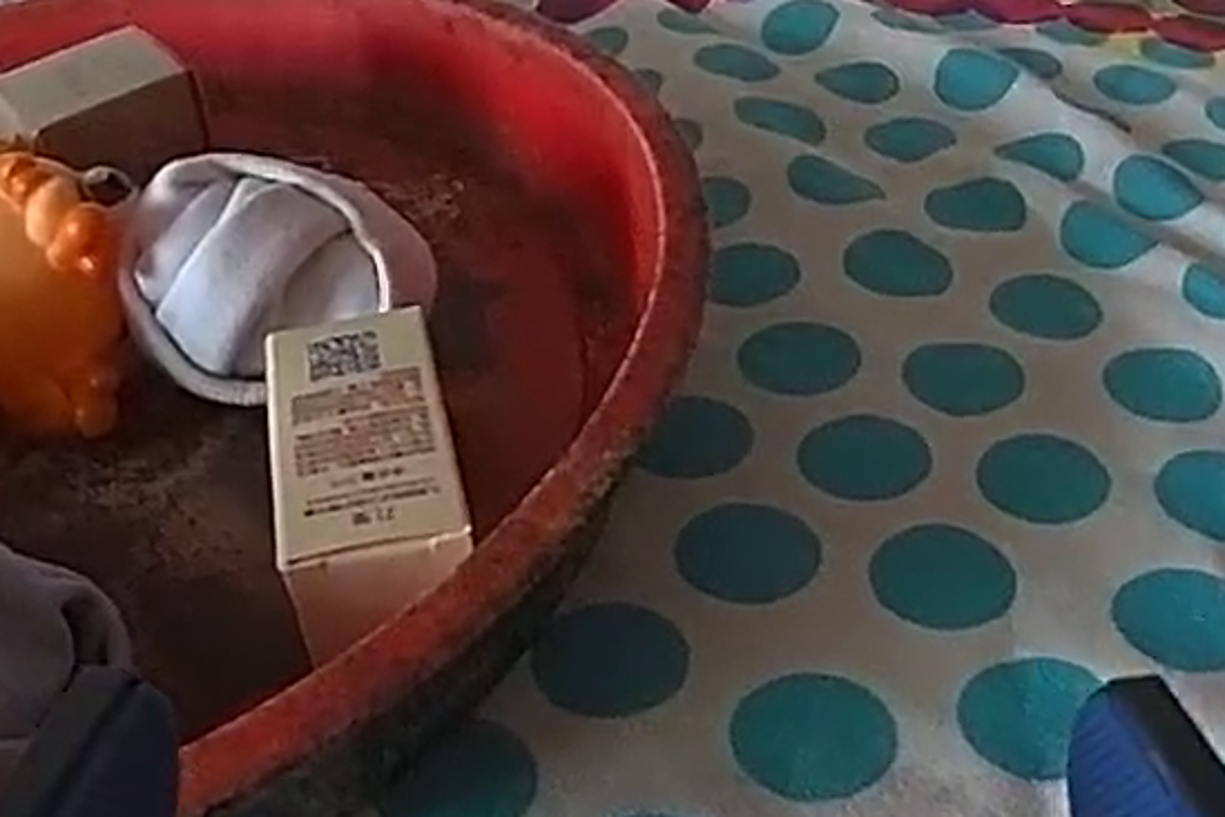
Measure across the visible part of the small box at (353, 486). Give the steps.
Physical size ≈ 2.9 cm
Edge pixels: (273, 501), (455, 469)
Size in the image = √((455 − 273)² + (501 − 469)²) = 185 px
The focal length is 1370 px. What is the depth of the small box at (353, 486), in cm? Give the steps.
Depth = focal length × physical size / size in the image = 1370 × 2.9 / 185 = 21.5 cm
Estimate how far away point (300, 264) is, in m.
0.25
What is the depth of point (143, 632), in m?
0.22
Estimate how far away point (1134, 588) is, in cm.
21.7
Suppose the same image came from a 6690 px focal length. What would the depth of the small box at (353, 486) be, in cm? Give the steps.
Depth = focal length × physical size / size in the image = 6690 × 2.9 / 185 = 104.9 cm
